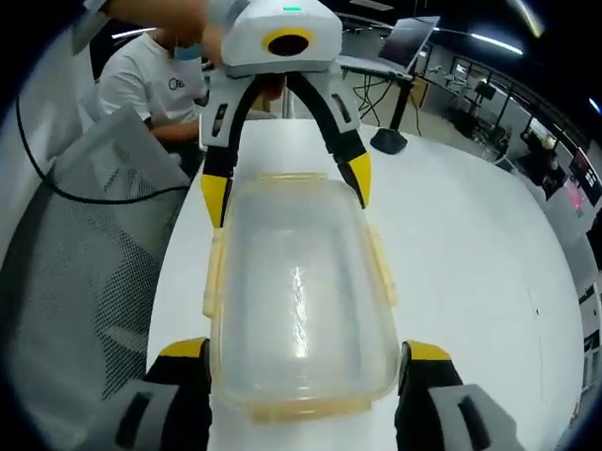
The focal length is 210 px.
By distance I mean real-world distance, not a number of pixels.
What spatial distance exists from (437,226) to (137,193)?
413mm

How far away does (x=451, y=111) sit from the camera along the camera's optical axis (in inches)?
121.49

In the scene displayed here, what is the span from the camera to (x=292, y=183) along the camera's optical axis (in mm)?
174

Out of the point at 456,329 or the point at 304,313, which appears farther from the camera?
the point at 456,329

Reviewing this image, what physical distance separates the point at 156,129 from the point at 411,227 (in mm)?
687

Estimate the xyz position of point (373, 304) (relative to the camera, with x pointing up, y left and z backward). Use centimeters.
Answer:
(-4.6, -4.3, -11.2)

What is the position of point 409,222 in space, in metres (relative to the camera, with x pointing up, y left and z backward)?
(0.006, -0.147, -0.256)

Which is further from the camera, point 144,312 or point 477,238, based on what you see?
point 477,238

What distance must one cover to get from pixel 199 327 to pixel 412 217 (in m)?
0.290

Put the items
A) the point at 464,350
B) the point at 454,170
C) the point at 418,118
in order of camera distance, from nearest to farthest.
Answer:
the point at 464,350 → the point at 454,170 → the point at 418,118

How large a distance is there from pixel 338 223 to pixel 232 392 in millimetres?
131

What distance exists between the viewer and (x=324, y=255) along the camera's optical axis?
13.4 cm

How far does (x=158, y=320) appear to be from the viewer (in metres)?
0.155

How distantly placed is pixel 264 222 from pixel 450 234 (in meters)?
0.268

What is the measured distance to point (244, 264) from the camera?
0.125 m

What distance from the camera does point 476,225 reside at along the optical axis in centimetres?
27.0

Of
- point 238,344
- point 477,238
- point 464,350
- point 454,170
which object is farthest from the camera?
point 454,170

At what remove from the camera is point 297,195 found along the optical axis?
16.7 cm

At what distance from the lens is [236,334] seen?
0.319 feet

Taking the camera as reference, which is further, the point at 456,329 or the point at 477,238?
the point at 477,238

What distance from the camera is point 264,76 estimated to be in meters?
0.131

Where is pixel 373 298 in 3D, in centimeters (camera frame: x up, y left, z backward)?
(-4.3, -4.4, -11.4)

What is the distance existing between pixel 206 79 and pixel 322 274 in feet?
2.923
